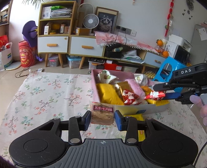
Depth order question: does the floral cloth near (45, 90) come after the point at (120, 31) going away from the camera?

no

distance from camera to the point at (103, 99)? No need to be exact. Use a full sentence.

Measured from the camera, the point at (103, 99) is 25 centimetres away.

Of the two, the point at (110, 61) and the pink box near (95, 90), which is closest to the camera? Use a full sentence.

When the point at (110, 61) and the pink box near (95, 90) are compared by distance to the camera, the closer is the pink box near (95, 90).

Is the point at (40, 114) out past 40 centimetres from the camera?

no

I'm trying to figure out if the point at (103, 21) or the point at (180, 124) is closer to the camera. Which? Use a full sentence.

Of the point at (103, 21) and the point at (180, 124), the shallower in depth is the point at (180, 124).

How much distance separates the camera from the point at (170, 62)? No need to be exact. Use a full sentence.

The z-distance from the camera to the point at (170, 62) is 96 centimetres.

